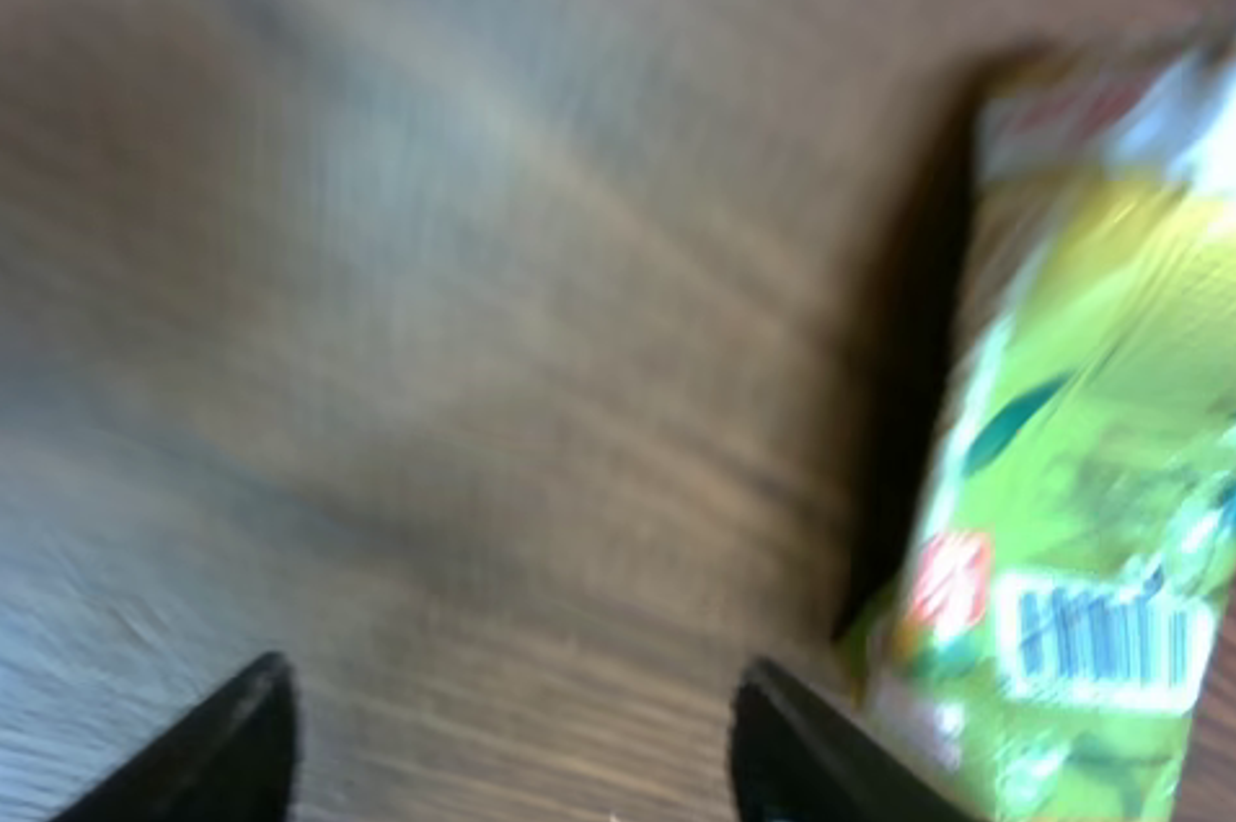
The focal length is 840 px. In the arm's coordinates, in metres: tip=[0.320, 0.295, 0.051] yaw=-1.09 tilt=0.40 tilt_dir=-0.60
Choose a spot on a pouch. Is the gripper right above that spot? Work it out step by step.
Pouch: pixel (1102, 479)
Going straight down, the gripper lands at: (407, 533)
Gap right in the image ≈ 0.113 m
Gap up in the image ≈ 0.007 m
Image right, in the arm's axes = (cos(yaw), sin(yaw)) = (cos(-1.09), sin(-1.09)) = (0.462, -0.887)
Image up, in the arm's axes = (-sin(yaw), cos(yaw)) = (0.887, 0.462)
Move = gap right · image right + gap up · image up = 0.113 · (0.462, -0.887) + 0.007 · (0.887, 0.462) = (0.058, -0.097) m
New position = tip + move = (0.320, 0.295) + (0.058, -0.097) = (0.378, 0.198) m
Distance to move = √(0.058² + (-0.097)²) = 0.113 m
Lined up (within 0.02 m)? 0.113 ≥ 0.02, so no
